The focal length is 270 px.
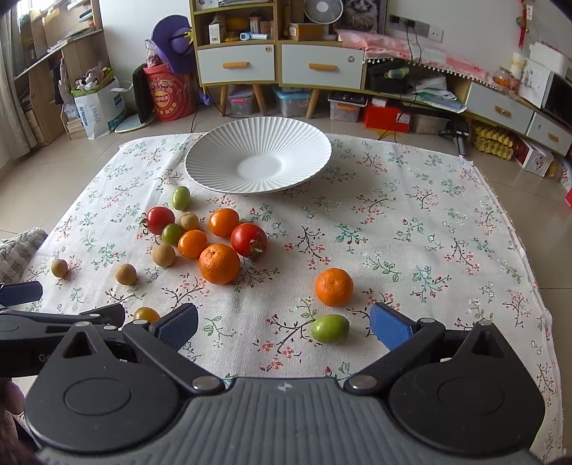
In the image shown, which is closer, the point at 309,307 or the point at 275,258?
the point at 309,307

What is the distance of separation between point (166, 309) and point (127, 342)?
19.5 cm

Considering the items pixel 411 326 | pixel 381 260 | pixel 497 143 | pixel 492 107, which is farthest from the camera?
pixel 497 143

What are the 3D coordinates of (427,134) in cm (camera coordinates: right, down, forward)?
(74.9, -56.7, 115.7)

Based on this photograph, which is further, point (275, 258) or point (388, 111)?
point (388, 111)

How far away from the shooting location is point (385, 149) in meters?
0.434

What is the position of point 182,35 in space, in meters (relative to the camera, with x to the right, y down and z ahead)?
(-0.485, -0.994, 0.915)

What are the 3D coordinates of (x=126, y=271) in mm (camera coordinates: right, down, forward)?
(-175, 31, 258)

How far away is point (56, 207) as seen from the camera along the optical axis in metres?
0.889

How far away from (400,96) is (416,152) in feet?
2.638

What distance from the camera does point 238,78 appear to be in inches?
41.27

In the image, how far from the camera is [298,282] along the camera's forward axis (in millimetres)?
272

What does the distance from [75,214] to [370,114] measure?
1.219 meters

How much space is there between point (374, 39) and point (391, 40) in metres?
0.091

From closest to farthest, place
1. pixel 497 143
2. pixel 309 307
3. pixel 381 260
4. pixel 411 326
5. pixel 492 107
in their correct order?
pixel 411 326, pixel 309 307, pixel 381 260, pixel 492 107, pixel 497 143

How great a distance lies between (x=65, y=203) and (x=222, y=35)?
105.1 centimetres

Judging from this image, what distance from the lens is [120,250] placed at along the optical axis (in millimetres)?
301

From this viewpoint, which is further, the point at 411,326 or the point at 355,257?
the point at 355,257

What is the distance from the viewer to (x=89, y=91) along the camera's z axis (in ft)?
3.306

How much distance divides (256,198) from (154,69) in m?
1.246

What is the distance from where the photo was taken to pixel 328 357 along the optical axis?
221 mm

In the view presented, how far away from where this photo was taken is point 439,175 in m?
0.393

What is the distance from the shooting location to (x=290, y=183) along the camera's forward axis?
311 millimetres
